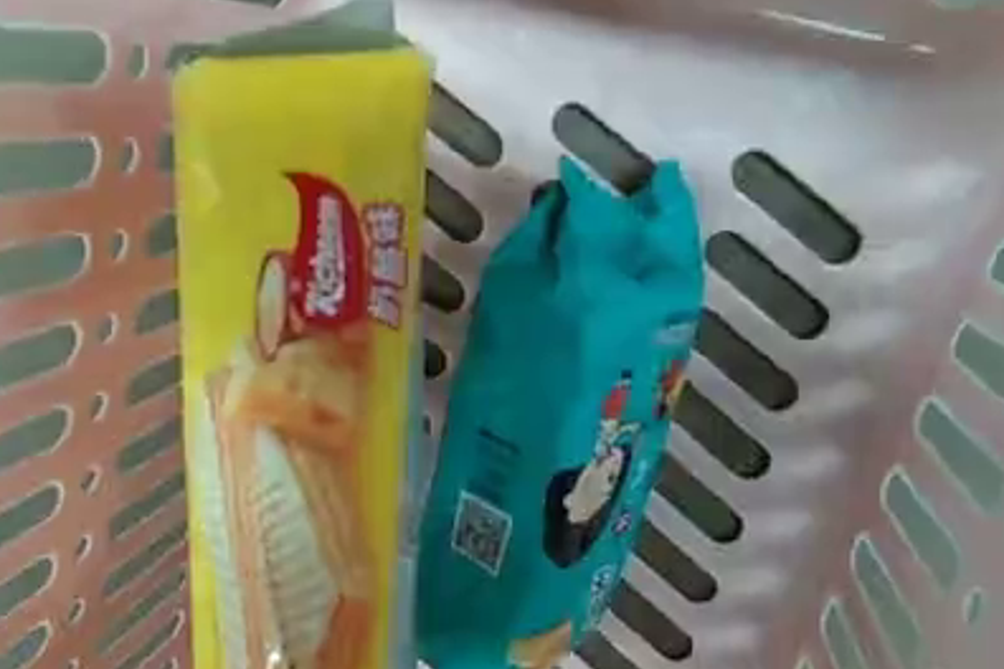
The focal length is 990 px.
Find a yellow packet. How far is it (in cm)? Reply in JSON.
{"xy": [297, 145], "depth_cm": 8.8}
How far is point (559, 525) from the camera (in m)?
0.202
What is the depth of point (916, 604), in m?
0.184
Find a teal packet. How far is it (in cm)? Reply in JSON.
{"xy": [574, 366], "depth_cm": 19.0}
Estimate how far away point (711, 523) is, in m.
0.244
